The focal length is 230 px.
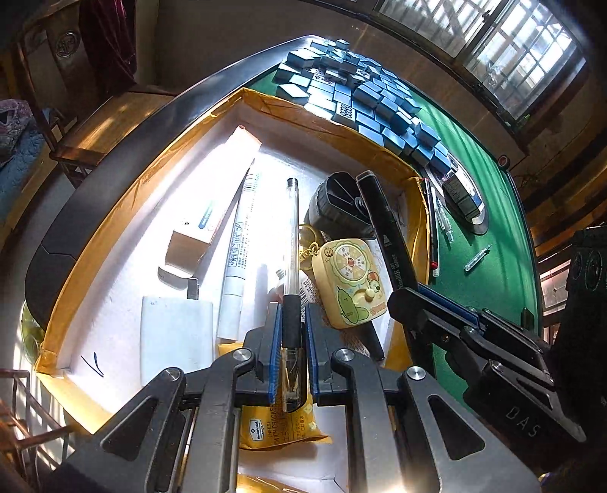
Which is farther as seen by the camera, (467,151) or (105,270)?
(467,151)

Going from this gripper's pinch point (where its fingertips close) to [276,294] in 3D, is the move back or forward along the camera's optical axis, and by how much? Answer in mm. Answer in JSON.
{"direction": "forward", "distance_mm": 28}

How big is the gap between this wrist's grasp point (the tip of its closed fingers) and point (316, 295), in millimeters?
34

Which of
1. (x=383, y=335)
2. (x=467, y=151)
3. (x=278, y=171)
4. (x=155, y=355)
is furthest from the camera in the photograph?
(x=467, y=151)

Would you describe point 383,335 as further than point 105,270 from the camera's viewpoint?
Yes

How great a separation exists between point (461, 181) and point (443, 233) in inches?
4.14

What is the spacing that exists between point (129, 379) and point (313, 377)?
0.133 metres

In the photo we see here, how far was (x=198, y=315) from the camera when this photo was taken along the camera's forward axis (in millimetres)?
123

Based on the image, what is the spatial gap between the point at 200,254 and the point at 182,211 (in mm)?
48

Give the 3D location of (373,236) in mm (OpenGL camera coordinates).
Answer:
(71, 12, -196)

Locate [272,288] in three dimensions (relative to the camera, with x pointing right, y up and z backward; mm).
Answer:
(-14, -28, -167)

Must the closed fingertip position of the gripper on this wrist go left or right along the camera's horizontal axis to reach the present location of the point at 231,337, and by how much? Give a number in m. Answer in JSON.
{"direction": "left", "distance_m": 0.040}

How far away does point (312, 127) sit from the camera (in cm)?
22.6

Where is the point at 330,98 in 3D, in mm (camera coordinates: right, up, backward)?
(57, 230, -298)

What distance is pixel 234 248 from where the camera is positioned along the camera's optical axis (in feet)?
0.534

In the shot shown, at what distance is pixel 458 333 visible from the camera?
8.7cm

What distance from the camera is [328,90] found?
0.310 meters

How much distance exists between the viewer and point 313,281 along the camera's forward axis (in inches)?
6.43

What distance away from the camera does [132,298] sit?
0.448ft

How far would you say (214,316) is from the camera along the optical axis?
0.149 m

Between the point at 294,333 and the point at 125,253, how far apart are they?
0.449 feet

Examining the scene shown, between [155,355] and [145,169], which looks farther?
[145,169]

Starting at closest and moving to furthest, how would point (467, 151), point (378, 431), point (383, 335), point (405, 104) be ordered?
1. point (378, 431)
2. point (383, 335)
3. point (405, 104)
4. point (467, 151)

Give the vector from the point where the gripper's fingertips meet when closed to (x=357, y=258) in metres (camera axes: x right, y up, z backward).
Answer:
(0.049, 0.028, -0.038)

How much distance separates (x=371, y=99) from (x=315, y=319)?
366mm

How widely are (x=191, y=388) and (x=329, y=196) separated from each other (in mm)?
162

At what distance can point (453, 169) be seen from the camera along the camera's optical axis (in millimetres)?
370
